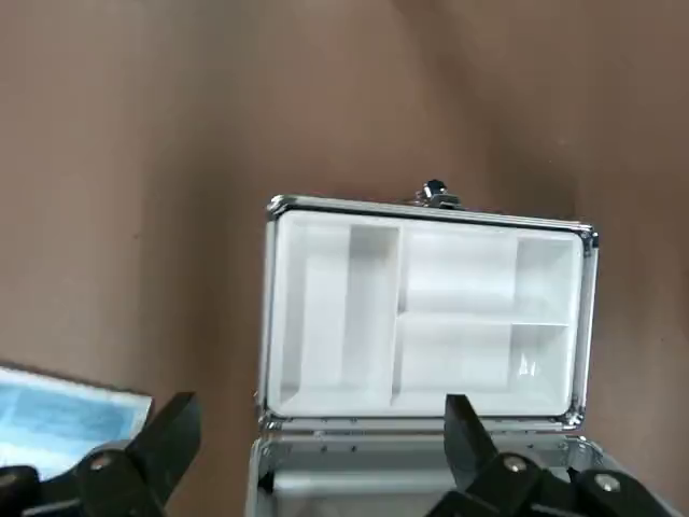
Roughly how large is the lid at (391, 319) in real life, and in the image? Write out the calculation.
Actual size ~ 24.8 cm
Endpoints: (265, 311), (589, 333)
Size in pixels = sqrt((589 - 265)**2 + (333 - 311)**2) = 325 px
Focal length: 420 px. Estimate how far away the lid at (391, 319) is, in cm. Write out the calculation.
Depth = focal length * actual size / size in pixels = 420 * 24.8 / 325 = 32.0 cm
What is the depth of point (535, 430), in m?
0.315
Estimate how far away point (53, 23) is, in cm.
36.1
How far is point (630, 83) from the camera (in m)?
0.454
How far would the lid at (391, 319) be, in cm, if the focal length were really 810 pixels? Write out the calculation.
Depth = focal length * actual size / size in pixels = 810 * 24.8 / 325 = 61.8 cm
